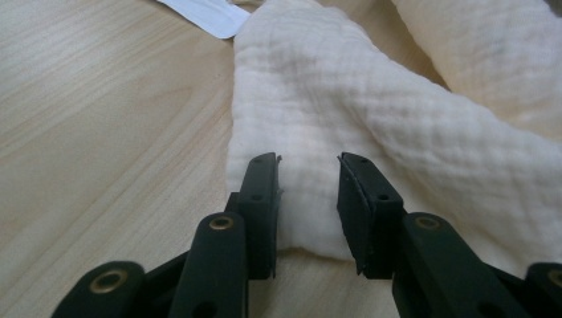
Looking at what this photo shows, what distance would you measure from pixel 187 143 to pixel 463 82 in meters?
0.148

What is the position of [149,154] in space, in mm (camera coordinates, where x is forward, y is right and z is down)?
(120, -55, -2)

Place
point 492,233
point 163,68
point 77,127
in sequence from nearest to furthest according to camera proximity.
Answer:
point 492,233 < point 77,127 < point 163,68

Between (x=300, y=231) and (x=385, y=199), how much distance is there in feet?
0.098

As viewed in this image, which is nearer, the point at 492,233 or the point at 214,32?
the point at 492,233

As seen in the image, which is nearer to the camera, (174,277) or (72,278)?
(174,277)

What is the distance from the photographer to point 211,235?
0.064 metres

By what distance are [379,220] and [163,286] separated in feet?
0.173

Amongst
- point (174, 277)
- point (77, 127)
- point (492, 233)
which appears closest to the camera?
point (174, 277)

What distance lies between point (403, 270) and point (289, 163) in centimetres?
4.9

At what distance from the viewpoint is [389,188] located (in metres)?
0.077

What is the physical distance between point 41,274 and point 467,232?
144mm

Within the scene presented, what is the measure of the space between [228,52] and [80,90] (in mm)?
73

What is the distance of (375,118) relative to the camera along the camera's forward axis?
0.124 m

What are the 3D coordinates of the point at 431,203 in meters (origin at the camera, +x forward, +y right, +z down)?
(0.107, 0.056, 0.016)

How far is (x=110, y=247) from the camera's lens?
0.331 feet

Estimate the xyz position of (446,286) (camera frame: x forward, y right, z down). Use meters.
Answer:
(0.051, 0.030, 0.023)

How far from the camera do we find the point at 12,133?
0.383 ft

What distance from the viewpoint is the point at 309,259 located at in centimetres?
9.3

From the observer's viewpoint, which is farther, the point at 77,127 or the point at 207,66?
the point at 207,66

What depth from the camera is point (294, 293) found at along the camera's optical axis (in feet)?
0.332

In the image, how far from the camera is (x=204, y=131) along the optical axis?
0.128 m

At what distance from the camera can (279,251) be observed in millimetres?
92
